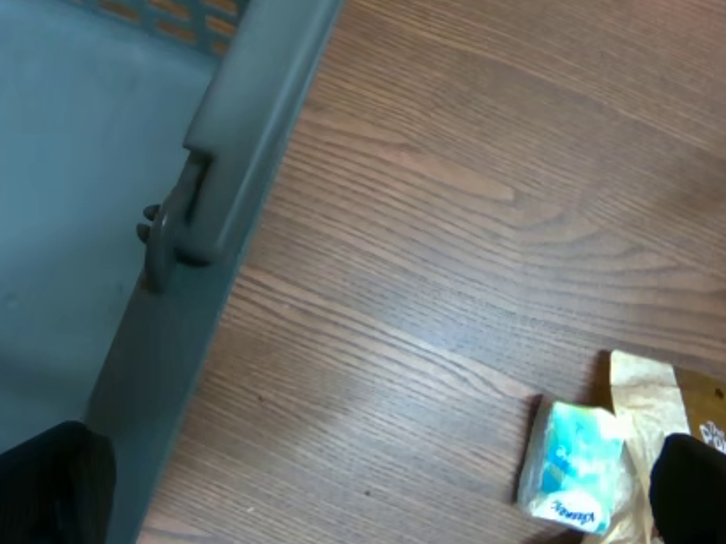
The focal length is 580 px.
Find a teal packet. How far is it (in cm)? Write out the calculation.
Location: (569, 477)
Edge pixels: (559, 521), (586, 407)
Size in the image = sqrt((586 - 559)^2 + (521 - 407)^2) = 117 px
True size ≈ 7.1 cm
Distance = focal length * true size / size in the image = 580 * 7.1 / 117 = 35.2 cm
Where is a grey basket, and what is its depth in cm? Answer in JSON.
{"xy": [27, 59], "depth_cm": 34.8}
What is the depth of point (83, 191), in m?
0.343
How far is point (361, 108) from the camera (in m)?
0.400
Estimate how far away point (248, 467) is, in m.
0.360
